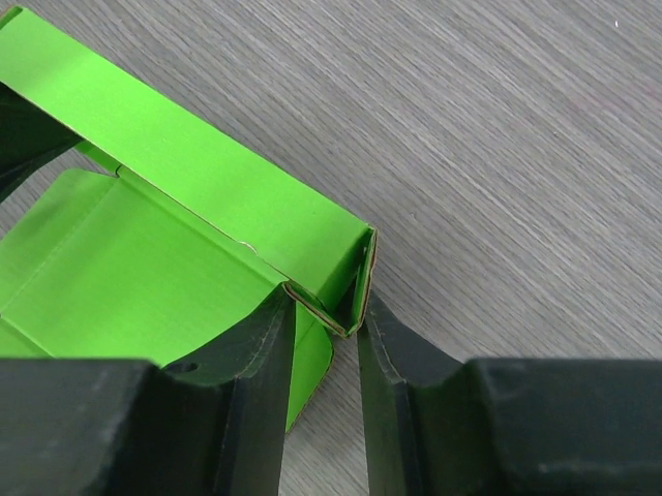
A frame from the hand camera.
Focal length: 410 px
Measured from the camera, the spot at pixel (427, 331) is 0.173 m away.
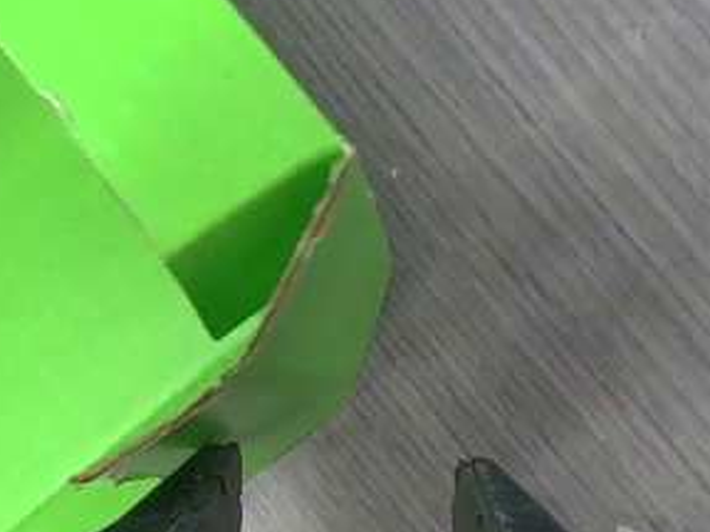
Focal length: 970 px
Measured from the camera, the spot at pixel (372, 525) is 0.180 m away.
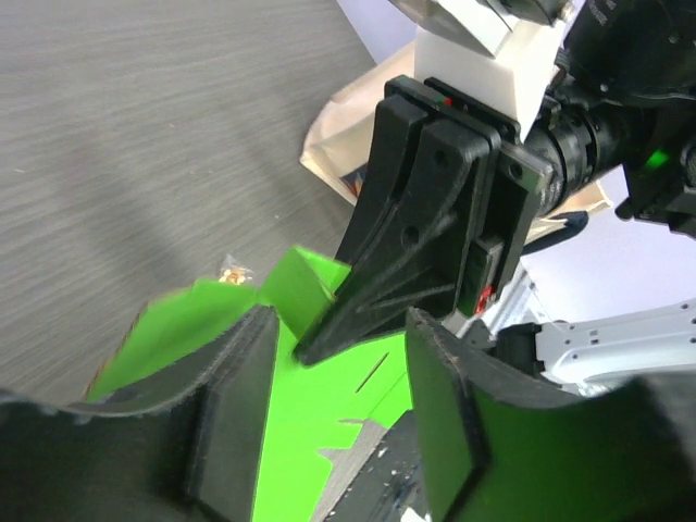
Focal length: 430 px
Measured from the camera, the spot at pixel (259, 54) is 0.586 m away.
